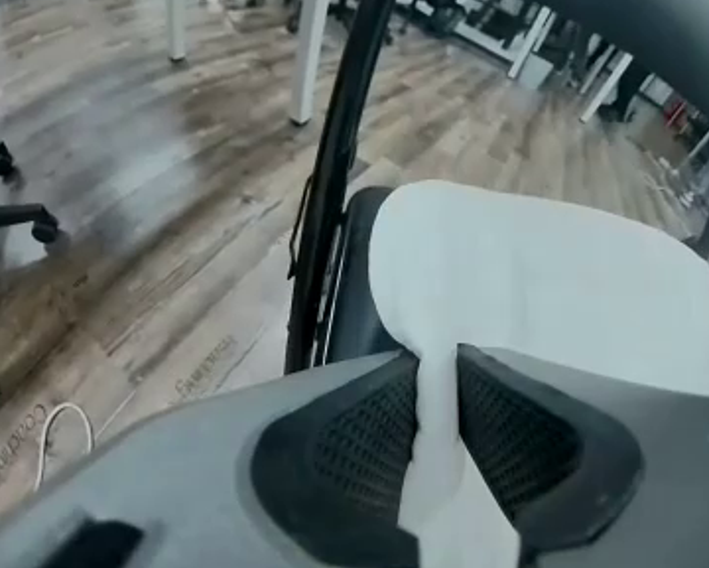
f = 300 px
Is point x=239, y=148 or is point x=377, y=93 the farther one from the camera?
point x=377, y=93

From this vantage point, how far off is point x=190, y=243? No need to be exact.
66 cm

Calculate the distance from point x=580, y=141 to point x=186, y=208. No need to be exact.
203 cm

Can you tell how far point x=186, y=208 is from the camera? No need to be exact.
70 cm

quick check: point x=473, y=36 or point x=471, y=71 closer to cam?
point x=471, y=71

Calculate the distance from point x=377, y=93 to point x=471, y=71. No need to be exact.
95 cm

Is point x=580, y=141 in excess of 60 cm from the lens?
yes

